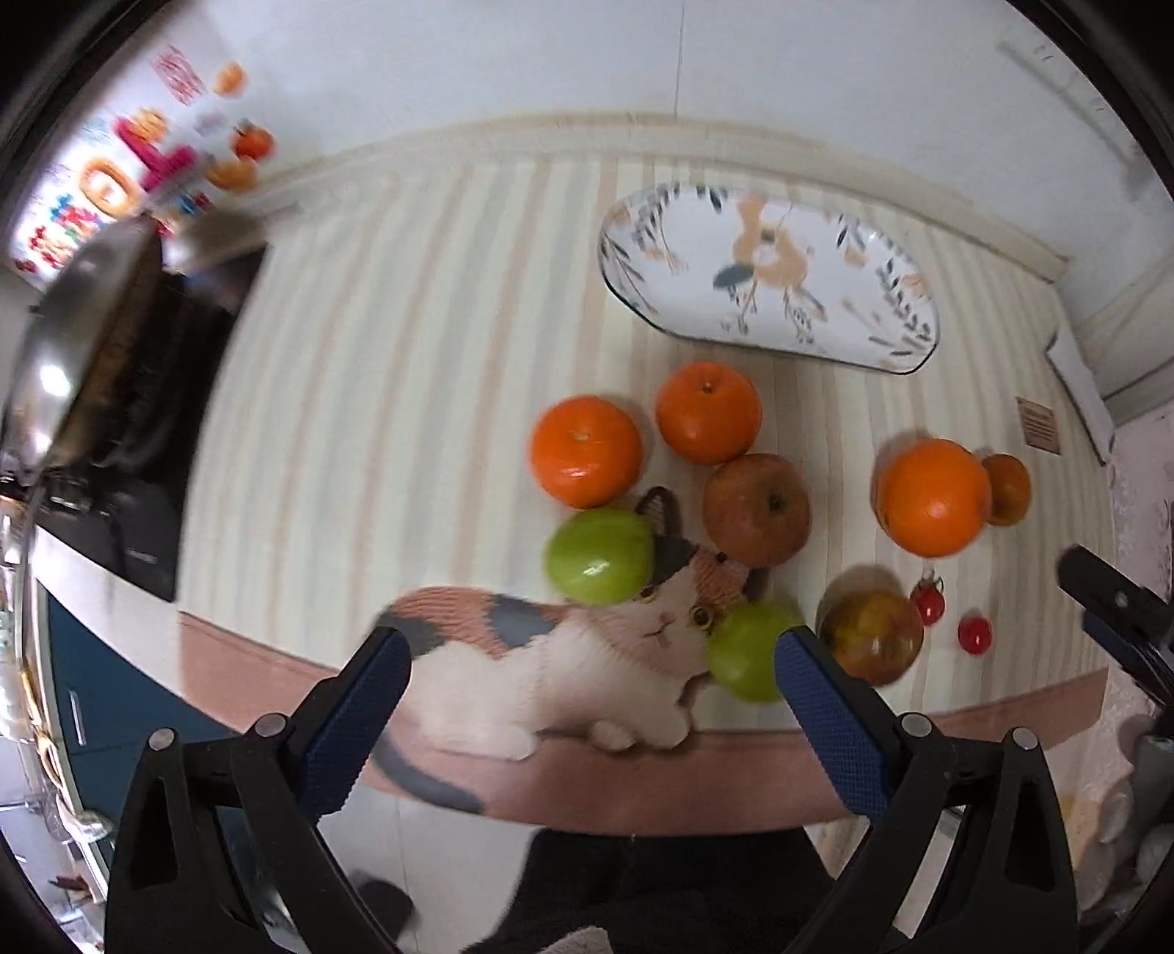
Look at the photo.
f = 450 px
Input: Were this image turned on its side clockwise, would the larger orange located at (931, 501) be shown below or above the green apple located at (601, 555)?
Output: below
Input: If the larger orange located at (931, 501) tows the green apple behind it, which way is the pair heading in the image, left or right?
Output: right
